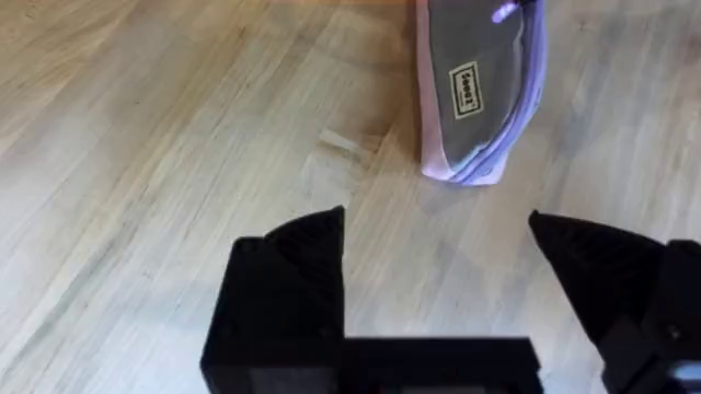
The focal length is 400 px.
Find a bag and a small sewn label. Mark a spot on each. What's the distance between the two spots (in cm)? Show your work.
Bag: at (480, 36), depth ≈ 28.8 cm
Small sewn label: at (468, 105), depth ≈ 28.5 cm
Gap across the image ≈ 5.1 cm
Depth gap = 28.8 − 28.5 = 0.3 cm
Straight-line distance = √(gap across the image² + depth gap²) = √(5.1² + 0.3²) = 5.1 cm
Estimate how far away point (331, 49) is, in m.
0.34
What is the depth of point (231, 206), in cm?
29.5
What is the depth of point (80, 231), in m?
0.27
